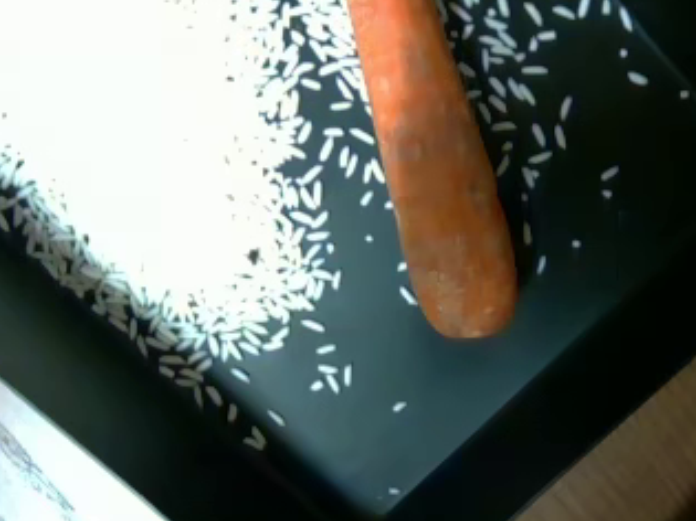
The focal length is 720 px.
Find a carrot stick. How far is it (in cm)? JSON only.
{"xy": [440, 182], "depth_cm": 18.0}
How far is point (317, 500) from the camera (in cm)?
22.0
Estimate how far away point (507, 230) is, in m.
0.190
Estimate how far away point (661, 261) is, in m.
0.210
